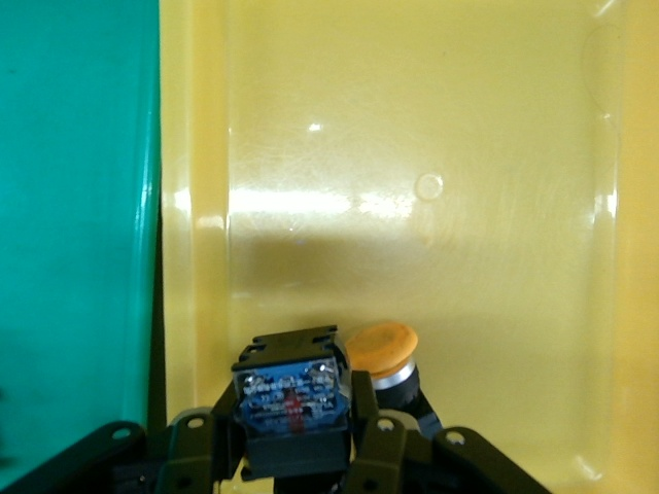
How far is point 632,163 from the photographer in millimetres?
219

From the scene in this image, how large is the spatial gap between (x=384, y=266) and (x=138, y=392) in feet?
0.457

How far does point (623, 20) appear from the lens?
0.722 feet

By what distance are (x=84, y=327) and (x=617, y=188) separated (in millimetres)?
302

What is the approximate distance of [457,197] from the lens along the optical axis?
0.218 metres

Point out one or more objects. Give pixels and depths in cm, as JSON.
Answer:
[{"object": "yellow tray", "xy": [431, 155], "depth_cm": 21.6}, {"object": "orange cap", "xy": [383, 351], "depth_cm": 18.6}]

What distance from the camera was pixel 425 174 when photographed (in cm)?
21.7

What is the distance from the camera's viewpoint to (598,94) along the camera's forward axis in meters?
0.221

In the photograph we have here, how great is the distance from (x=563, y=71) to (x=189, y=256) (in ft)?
0.730

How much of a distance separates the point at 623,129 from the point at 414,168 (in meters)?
0.121

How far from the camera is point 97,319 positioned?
20.9 cm

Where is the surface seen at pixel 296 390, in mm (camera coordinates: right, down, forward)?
(-11, 45, 126)

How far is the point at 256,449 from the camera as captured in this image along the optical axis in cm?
12.4

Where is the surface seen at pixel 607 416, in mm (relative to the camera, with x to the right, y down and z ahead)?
(159, 97, 229)

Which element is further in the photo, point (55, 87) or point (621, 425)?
point (621, 425)

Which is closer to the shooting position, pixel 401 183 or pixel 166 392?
pixel 166 392

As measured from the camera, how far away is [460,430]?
10.9 centimetres

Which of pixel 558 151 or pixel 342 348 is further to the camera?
pixel 558 151
